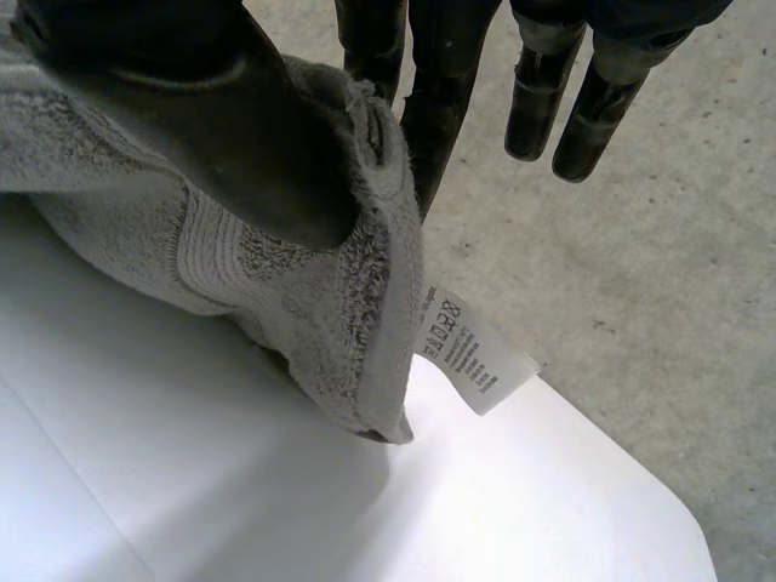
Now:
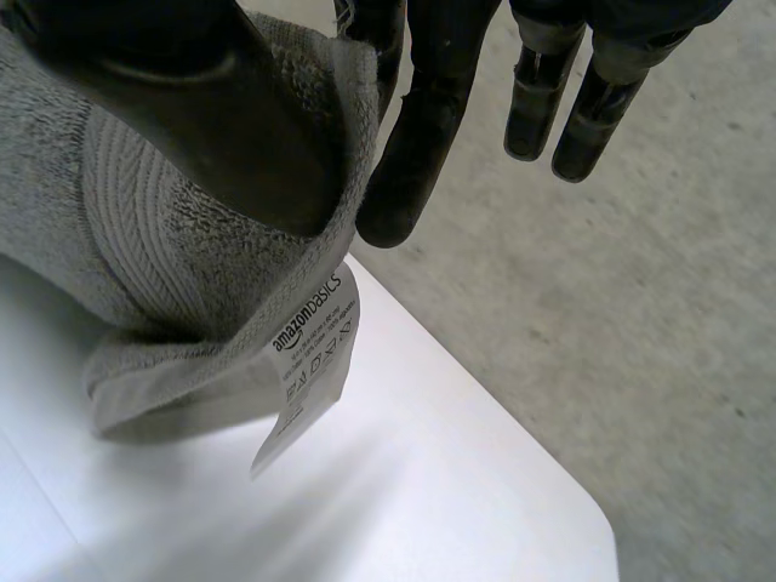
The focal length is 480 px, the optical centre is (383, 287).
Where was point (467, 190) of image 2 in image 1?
[514, 178]
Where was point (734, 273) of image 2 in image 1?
out of view
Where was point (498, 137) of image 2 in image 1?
hidden
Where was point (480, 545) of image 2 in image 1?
[574, 560]
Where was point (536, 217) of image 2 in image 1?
[592, 200]
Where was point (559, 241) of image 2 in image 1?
[619, 224]
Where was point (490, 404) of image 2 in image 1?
[556, 400]
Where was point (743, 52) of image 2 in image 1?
out of view
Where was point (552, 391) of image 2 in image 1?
[621, 382]
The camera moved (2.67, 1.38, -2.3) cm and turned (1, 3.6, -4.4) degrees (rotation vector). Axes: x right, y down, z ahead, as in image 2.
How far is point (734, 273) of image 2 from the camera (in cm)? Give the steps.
Match in image 1: out of view, so can't triangulate
Depth ≈ 56.1 cm
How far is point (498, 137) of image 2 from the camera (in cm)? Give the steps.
Match in image 1: hidden, so can't triangulate
Depth ≈ 65.1 cm
